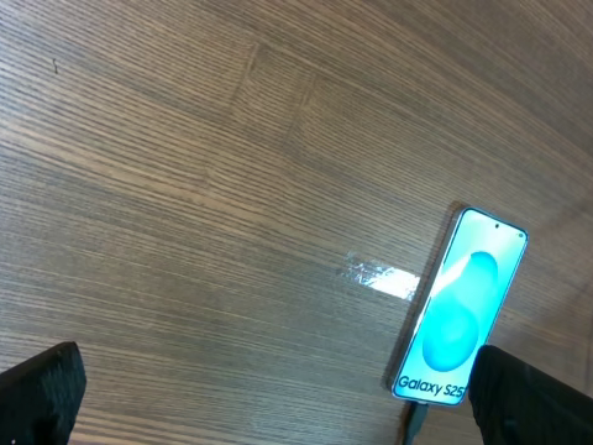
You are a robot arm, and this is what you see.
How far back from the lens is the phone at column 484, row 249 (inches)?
11.3 in
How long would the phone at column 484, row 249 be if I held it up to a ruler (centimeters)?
14.5 cm
